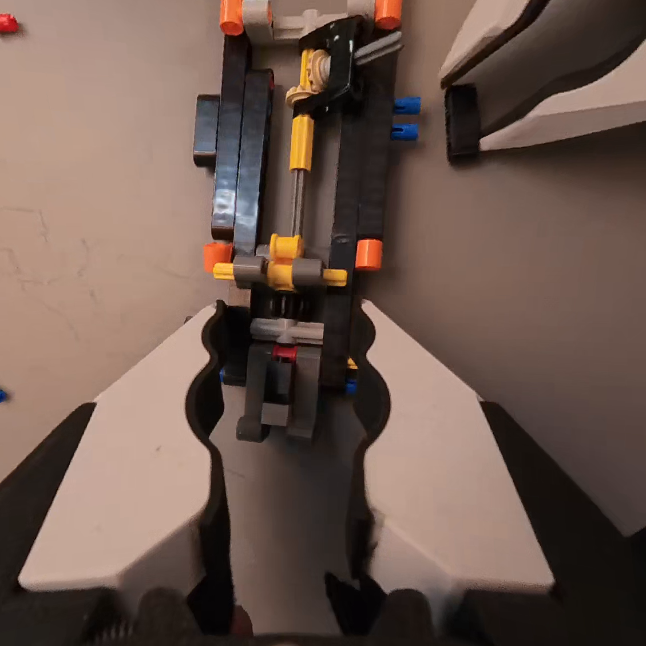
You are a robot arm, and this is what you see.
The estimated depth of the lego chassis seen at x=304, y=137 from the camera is 5.9 inches.
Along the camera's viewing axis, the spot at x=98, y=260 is 6.5 inches out.
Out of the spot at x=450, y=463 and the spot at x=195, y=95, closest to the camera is the spot at x=450, y=463.
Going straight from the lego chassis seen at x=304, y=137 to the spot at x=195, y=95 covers 1.8 inches.
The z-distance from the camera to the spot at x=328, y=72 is 5.7 inches.
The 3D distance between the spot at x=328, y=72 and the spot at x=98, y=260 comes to 4.0 inches.
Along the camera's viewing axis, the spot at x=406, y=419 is 3.5 inches out.
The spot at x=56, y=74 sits 6.6 inches from the camera.
